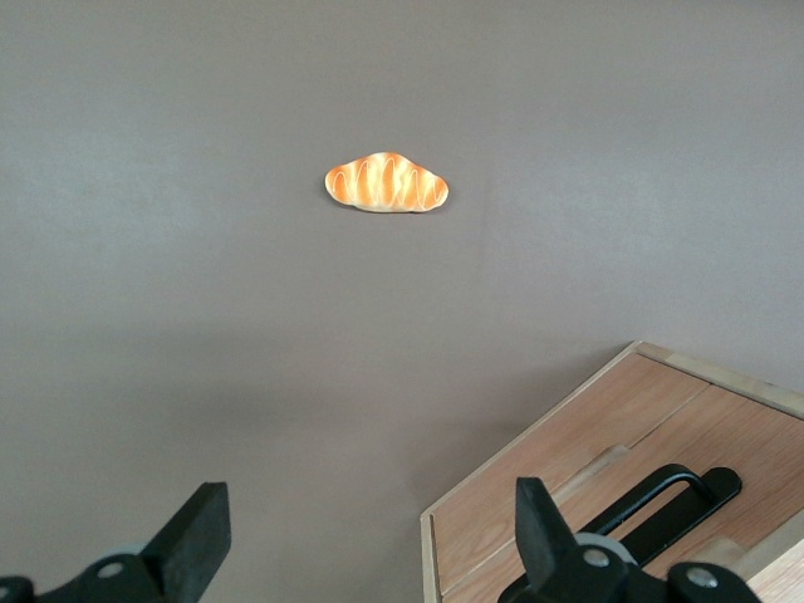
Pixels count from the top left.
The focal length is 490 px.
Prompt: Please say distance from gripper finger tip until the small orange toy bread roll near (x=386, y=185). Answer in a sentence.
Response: Distance from the claw tips to the small orange toy bread roll near (x=386, y=185) is estimated at 40.8 cm.

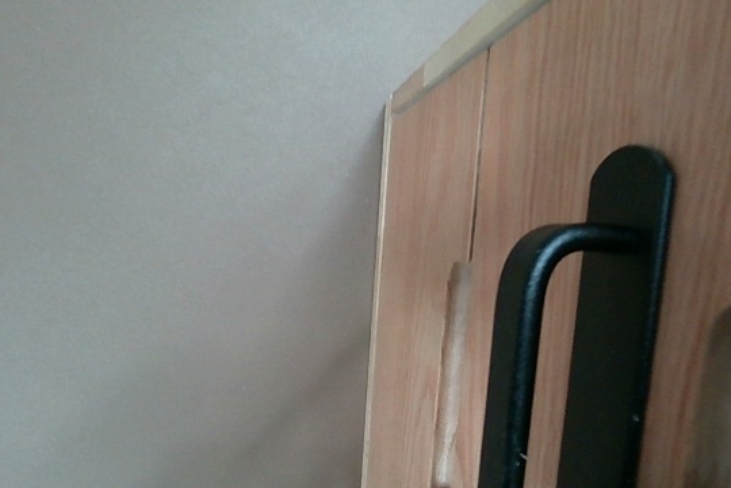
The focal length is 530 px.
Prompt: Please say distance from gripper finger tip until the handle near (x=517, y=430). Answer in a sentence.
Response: Distance from the claw tips to the handle near (x=517, y=430) is estimated at 6.2 cm.

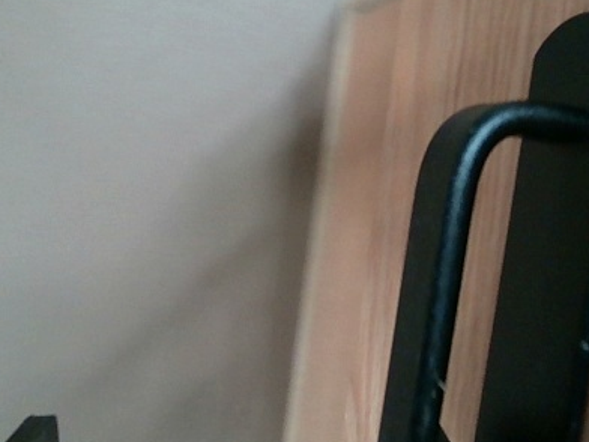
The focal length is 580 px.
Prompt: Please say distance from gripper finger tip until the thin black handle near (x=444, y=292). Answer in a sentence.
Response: Distance from the claw tips to the thin black handle near (x=444, y=292) is estimated at 7.8 cm.

